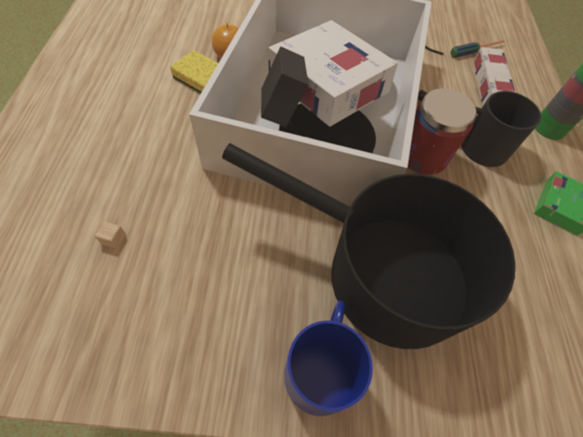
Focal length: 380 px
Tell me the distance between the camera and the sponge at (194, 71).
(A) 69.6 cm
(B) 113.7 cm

A

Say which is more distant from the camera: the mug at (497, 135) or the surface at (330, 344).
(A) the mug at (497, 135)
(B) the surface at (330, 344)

A

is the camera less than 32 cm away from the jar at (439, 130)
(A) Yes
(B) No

B

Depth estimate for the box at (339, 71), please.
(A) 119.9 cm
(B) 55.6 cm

B

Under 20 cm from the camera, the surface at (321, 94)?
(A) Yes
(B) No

B

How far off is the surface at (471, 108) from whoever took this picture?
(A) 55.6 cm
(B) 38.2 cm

A

